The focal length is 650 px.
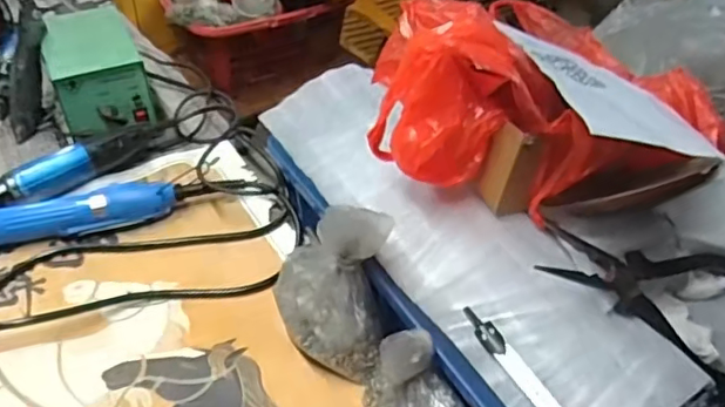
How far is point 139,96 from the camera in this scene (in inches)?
28.25

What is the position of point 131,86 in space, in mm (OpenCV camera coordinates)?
(-249, -127, 709)

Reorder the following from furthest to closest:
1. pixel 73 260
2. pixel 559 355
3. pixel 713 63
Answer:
pixel 713 63
pixel 73 260
pixel 559 355

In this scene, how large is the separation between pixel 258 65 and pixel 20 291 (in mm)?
576

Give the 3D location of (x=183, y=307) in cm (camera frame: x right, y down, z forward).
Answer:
(-15.0, 8.7, 55.2)

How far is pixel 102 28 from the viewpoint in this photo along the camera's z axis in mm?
733

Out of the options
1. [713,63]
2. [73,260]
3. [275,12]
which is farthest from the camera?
[275,12]

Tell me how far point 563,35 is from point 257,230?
0.366 metres

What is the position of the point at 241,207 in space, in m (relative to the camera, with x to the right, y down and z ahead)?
(-0.121, 0.003, 0.655)

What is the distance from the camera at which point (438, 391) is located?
1.395 feet

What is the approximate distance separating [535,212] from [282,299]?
0.668 feet

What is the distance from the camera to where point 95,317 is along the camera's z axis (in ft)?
1.784

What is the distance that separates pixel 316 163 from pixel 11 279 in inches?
11.24

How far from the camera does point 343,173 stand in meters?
0.563

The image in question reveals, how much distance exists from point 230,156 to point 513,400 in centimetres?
43.3

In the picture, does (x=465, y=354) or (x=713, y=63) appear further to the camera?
(x=713, y=63)

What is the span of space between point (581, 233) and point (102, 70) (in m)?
0.511

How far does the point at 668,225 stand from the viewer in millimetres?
438

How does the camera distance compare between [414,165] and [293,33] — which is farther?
[293,33]

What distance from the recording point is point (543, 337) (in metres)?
0.417

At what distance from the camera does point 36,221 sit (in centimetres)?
60.2

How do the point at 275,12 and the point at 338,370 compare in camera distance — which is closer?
the point at 338,370

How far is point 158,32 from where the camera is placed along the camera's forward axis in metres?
1.092
